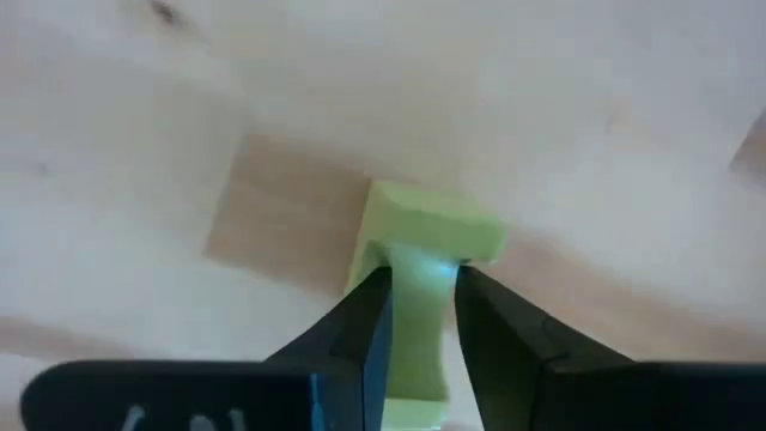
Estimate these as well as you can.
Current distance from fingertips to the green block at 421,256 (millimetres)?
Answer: 15mm
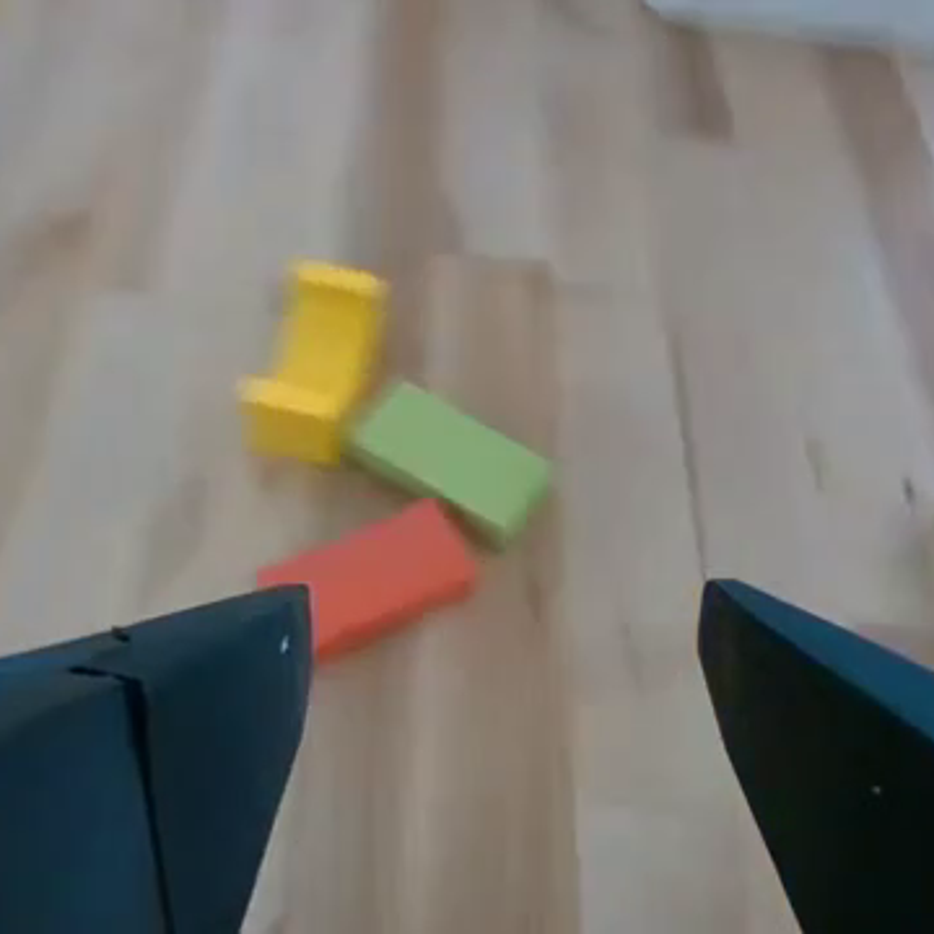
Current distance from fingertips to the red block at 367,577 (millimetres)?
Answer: 140mm
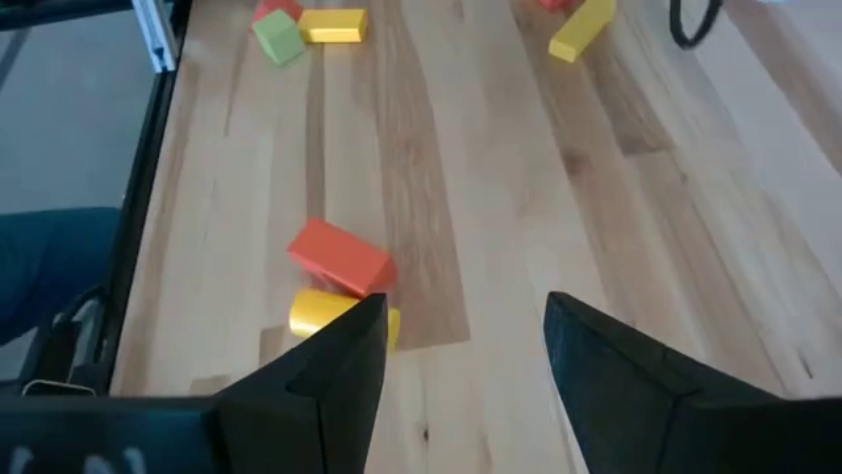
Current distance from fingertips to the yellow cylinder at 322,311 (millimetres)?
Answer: 162mm
